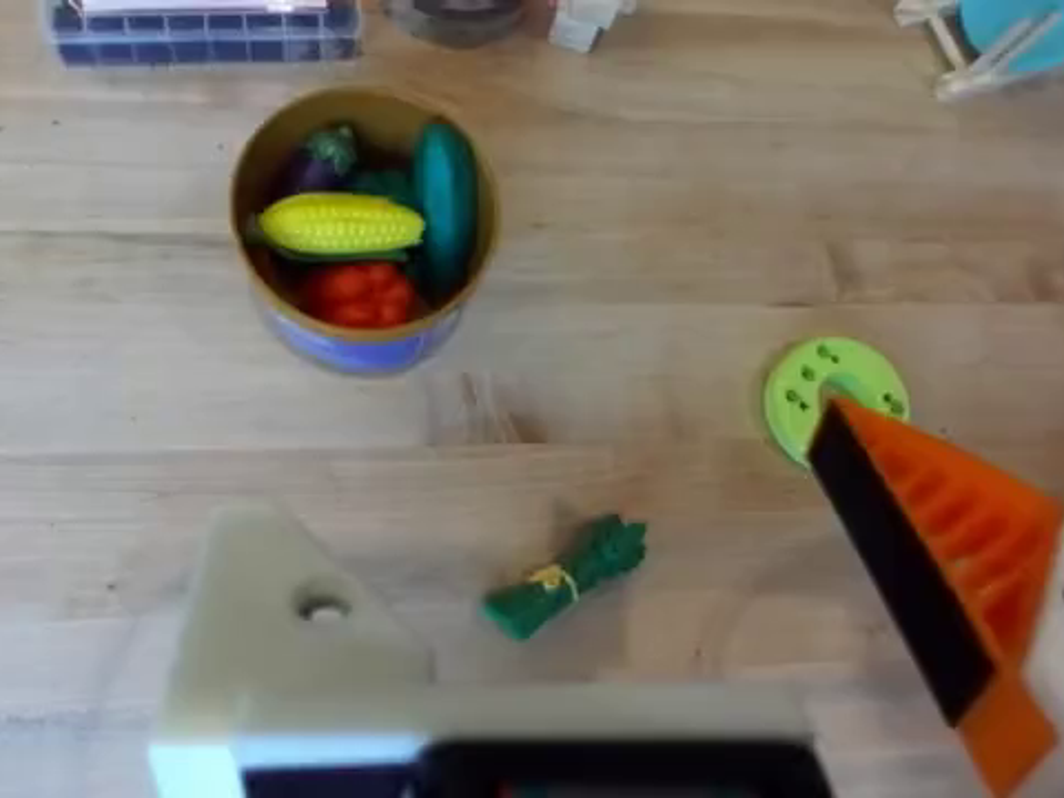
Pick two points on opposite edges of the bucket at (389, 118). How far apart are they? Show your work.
Real size ≈ 14.1 cm
Opposite edges: (238, 167), (474, 284)
Apparent size = √((474 - 238)² + (284 - 167)²) = 263 px
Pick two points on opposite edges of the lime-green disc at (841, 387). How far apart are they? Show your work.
Real size ≈ 9.0 cm
Opposite edges: (767, 422), (890, 365)
Apparent size = √((890 - 767)² + (422 - 365)²) = 136 px
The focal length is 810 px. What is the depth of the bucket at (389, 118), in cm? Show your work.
Depth = focal length × real size / apparent size = 810 × 14.1 / 263 = 43.4 cm
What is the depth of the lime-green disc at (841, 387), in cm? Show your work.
Depth = focal length × real size / apparent size = 810 × 9.0 / 136 = 53.6 cm
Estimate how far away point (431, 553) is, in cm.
47.4
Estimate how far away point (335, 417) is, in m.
0.49
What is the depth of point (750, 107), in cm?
58.4
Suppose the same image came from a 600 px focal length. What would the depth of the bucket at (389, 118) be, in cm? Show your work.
Depth = focal length × real size / apparent size = 600 × 14.1 / 263 = 32.2 cm
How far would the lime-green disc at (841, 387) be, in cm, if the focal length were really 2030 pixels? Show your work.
Depth = focal length × real size / apparent size = 2030 × 9.0 / 136 = 134.3 cm
